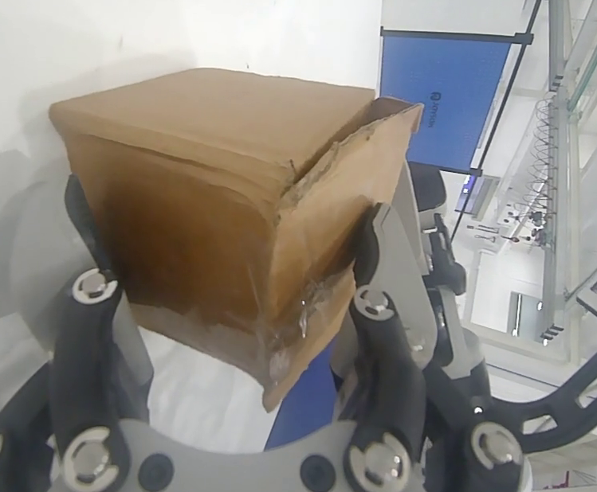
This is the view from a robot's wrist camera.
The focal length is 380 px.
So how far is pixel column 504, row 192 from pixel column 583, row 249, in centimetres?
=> 136.5
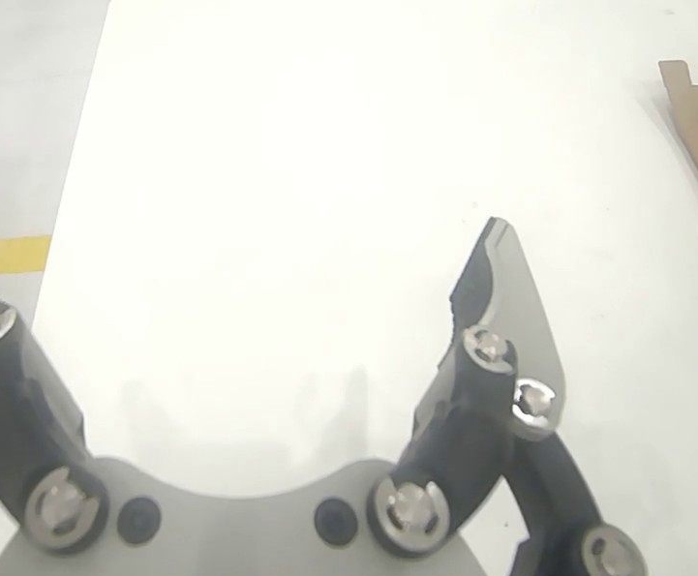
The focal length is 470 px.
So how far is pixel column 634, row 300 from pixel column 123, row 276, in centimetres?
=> 31.3
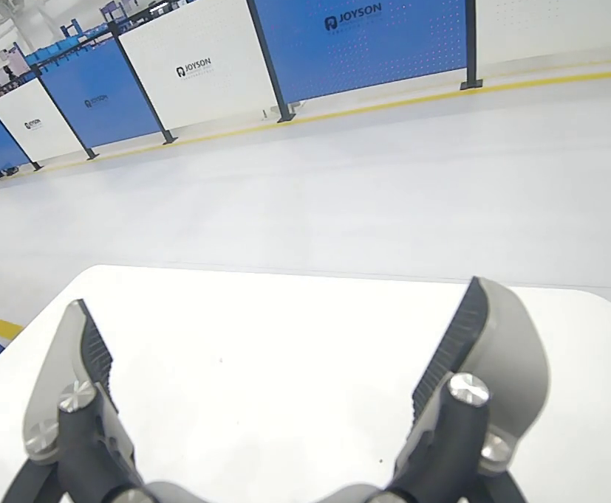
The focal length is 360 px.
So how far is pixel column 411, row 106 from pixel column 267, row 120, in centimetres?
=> 137.5
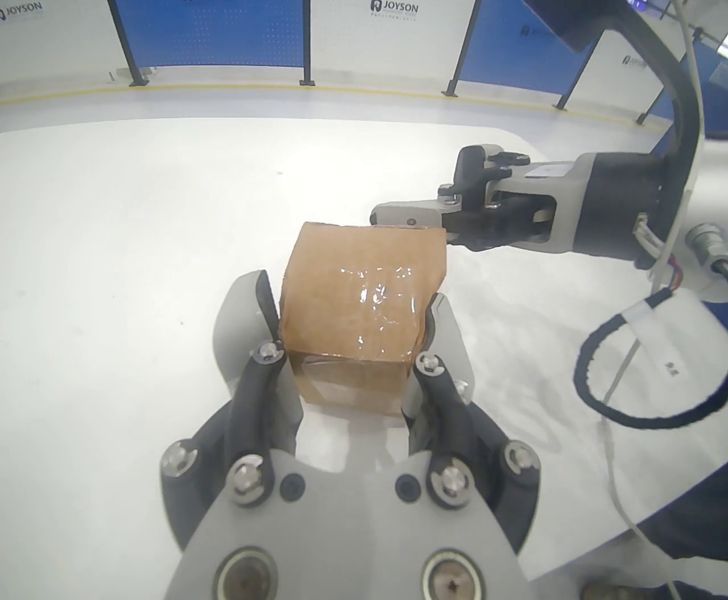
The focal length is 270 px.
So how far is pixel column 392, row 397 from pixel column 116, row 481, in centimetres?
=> 16.3
